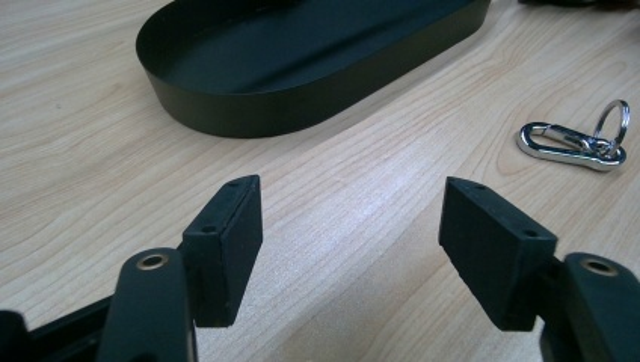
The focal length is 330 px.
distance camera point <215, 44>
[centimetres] Its depth is about 25.4 centimetres.
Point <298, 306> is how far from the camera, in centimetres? It's roughly 13.0 centimetres from the lens.
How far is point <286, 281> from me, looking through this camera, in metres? Estimated at 0.137 metres.
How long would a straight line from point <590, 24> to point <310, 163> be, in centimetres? My estimate is 26.5 centimetres.
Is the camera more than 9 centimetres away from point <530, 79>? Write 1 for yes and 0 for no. 1
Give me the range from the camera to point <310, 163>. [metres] 0.177 metres.
